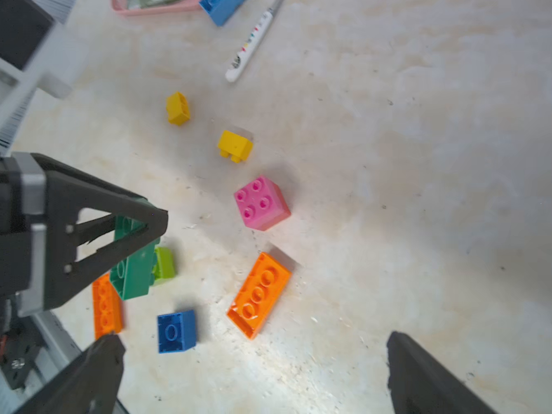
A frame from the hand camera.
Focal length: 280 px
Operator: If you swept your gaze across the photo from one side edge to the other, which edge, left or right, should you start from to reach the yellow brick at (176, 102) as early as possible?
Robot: left
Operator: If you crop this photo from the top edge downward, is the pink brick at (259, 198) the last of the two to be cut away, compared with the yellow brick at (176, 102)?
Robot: yes
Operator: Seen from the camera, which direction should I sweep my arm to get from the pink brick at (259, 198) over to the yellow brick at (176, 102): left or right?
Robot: left
